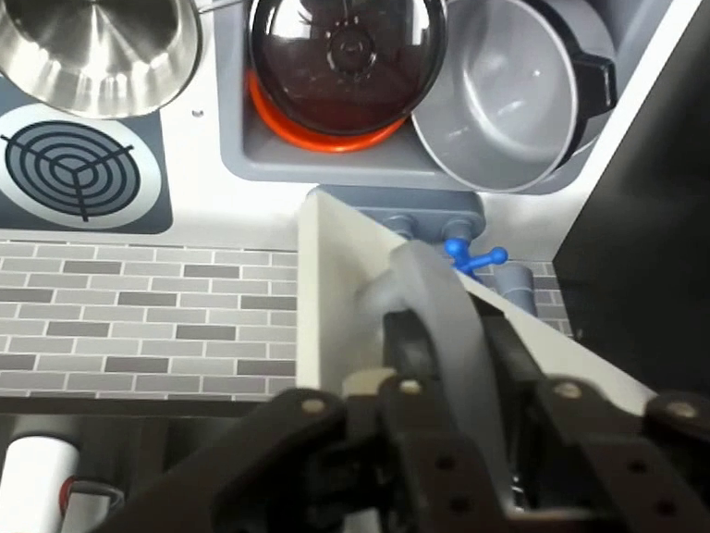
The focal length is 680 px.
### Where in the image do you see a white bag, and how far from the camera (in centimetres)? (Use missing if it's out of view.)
missing

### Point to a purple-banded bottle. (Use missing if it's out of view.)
missing

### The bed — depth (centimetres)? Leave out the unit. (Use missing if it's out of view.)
missing

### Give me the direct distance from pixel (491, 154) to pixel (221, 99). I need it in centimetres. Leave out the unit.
18.8

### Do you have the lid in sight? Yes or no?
yes

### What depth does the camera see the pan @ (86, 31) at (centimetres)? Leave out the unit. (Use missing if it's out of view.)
37.7

